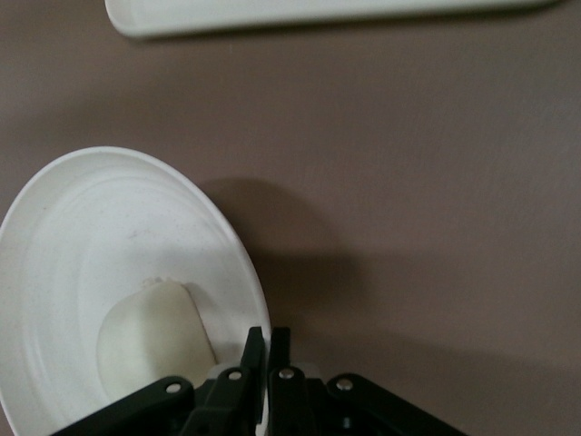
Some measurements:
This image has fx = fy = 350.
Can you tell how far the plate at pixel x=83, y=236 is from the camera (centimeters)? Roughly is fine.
The camera is separated from the plate at pixel x=83, y=236 by 21 centimeters.
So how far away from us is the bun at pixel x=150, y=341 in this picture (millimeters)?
The camera sees the bun at pixel x=150, y=341 at a depth of 175 millimeters.
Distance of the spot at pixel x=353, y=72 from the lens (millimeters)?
The camera sees the spot at pixel x=353, y=72 at a depth of 192 millimeters.
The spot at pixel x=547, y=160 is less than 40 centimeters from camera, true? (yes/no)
yes
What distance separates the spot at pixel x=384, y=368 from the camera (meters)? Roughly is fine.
The z-distance from the camera to the spot at pixel x=384, y=368 is 0.19 meters.
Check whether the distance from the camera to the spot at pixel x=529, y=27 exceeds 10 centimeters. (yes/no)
yes
